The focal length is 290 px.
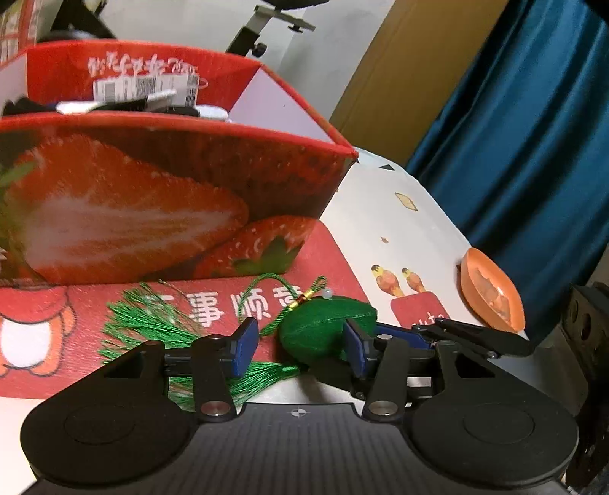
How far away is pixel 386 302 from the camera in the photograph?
27.3 centimetres

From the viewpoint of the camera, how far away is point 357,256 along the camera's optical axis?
0.996 ft

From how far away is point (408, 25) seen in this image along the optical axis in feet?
1.550

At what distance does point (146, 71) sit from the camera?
0.743 feet

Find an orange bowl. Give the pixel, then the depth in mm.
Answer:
(491, 289), 363 mm

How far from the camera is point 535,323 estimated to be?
23.11 inches

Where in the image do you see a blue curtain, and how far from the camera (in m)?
(525, 133), 0.533 m

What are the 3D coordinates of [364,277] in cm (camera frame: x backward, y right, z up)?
(-28.6, 6.7, -2.1)

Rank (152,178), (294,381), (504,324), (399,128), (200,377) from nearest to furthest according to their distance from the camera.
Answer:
1. (200,377)
2. (152,178)
3. (294,381)
4. (504,324)
5. (399,128)

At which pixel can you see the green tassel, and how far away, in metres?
(152,324), 0.165 metres

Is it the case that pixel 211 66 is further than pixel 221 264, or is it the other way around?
pixel 211 66

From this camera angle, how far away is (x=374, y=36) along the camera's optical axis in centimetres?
54.2

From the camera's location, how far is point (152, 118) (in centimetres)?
10.0

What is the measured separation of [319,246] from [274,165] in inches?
5.93

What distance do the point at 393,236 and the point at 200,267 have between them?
26.6 cm

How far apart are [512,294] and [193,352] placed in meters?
0.480

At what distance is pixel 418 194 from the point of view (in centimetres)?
53.1

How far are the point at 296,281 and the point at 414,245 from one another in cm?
21.3

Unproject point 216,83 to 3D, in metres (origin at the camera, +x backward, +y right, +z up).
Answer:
(-0.277, -0.096, 0.200)

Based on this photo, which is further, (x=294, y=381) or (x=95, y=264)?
(x=294, y=381)

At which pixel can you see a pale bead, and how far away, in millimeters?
[327, 293], 193 millimeters
